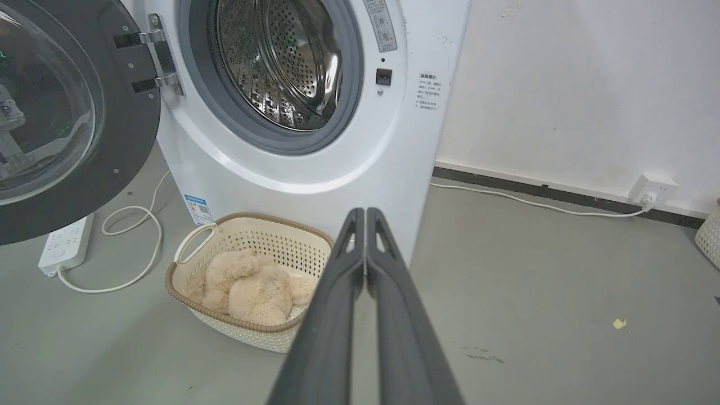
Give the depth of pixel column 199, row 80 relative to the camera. 50.8 cm.
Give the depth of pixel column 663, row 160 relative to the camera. 77.8 cm.
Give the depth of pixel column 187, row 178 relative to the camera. 66.4 cm.
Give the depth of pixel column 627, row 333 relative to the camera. 58.3 cm.
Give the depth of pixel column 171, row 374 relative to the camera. 50.7 cm.
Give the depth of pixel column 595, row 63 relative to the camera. 70.3 cm.
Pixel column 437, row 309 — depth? 63.5 cm.
